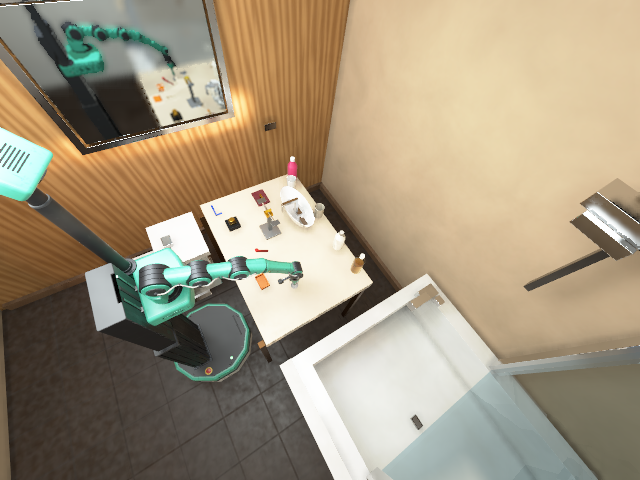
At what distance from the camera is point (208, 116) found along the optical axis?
1749 mm

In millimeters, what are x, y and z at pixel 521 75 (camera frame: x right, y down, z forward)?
(832, -679, 1084)

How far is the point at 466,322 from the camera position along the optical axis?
1.92 metres

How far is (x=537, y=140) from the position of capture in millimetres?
1127

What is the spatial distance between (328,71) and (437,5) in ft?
2.98

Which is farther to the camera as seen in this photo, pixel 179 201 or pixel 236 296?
pixel 236 296

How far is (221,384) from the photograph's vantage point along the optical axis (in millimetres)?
2028

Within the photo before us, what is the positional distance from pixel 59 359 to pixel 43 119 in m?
1.76

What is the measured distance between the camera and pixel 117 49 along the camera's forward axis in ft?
4.12

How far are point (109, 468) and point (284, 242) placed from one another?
73.83 inches

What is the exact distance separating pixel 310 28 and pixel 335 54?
29.2cm

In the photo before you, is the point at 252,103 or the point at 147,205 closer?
the point at 252,103

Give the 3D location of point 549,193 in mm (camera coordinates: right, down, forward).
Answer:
(1021, -207, 1168)

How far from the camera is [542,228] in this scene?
4.103 feet

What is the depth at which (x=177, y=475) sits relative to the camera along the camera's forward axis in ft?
5.71

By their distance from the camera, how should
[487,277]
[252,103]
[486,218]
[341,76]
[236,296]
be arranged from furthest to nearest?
[236,296] → [341,76] → [252,103] → [487,277] → [486,218]

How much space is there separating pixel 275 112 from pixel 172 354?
1.77 m

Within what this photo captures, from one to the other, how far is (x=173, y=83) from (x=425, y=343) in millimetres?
2533

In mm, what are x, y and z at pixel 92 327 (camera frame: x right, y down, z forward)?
(-1848, 711, 2132)

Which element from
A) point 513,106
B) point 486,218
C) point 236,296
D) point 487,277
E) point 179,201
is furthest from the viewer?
point 236,296

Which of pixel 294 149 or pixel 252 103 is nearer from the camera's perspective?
pixel 252 103

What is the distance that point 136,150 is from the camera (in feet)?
5.58

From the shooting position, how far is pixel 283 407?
6.546ft
